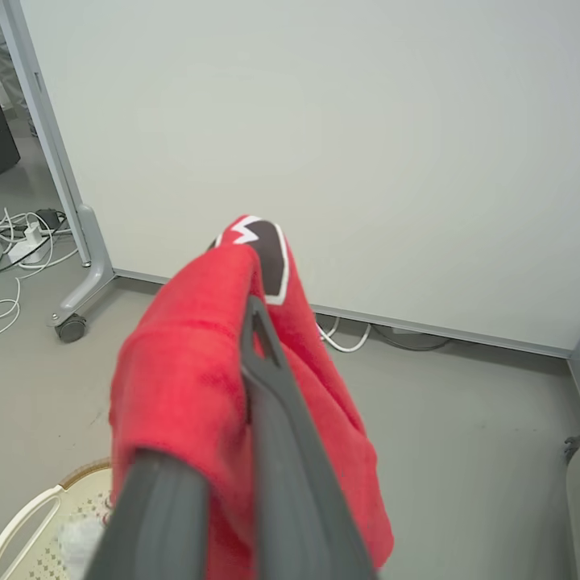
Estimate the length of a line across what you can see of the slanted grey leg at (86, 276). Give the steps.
Physical size ≈ 25.9 cm
Edges: (69, 341), (99, 229)
Size in the image = √((99 - 69)² + (341 - 229)²) = 116 px
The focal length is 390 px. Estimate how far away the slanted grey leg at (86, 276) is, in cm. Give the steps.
Distance = focal length × physical size / size in the image = 390 × 25.9 / 116 = 87.1 cm
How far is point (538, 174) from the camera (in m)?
0.494
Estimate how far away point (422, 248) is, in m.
0.614
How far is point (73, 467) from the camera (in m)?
0.622
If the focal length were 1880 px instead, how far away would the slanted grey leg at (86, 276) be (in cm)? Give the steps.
Distance = focal length × physical size / size in the image = 1880 × 25.9 / 116 = 419.8 cm
